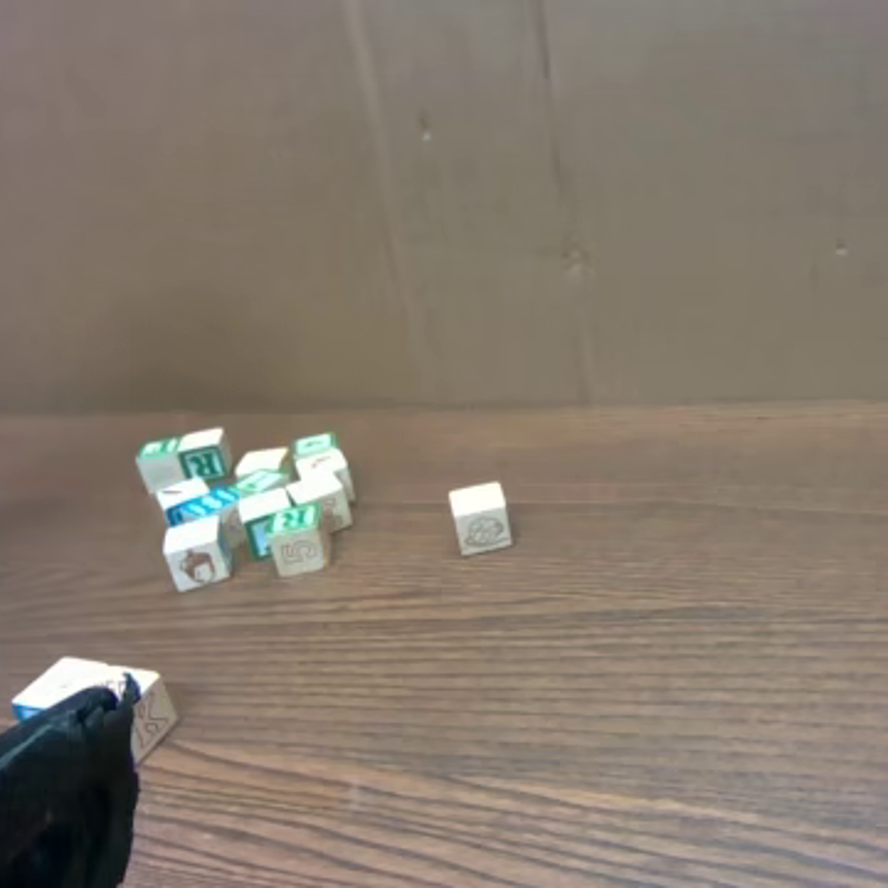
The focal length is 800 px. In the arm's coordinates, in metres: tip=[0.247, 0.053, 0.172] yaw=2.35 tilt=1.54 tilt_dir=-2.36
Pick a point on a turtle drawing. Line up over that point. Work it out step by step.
Turtle drawing: at (487, 531)
Spot straight below the gripper: below the picture
Offset right in the picture ≈ -0.061 m
Offset up in the picture ≈ 0.325 m
Picture right, in the arm's axes = (cos(yaw), sin(yaw)) = (cos(2.35), sin(2.35)) = (-0.703, 0.711)
Picture up, in the arm's axes = (-sin(yaw), cos(yaw)) = (-0.711, -0.703)
Move = offset right × picture right + offset up × picture up = -0.061 × (-0.703, 0.711) + 0.325 × (-0.711, -0.703) = (-0.188, -0.272) m
New position = tip + move = (0.247, 0.053) + (-0.188, -0.272) = (0.059, -0.219) m
Length of the move = √((-0.188)² + (-0.272)²) = 0.331 m
Lined up to begin with (within 0.02 m)? 0.331 ≥ 0.02, so no
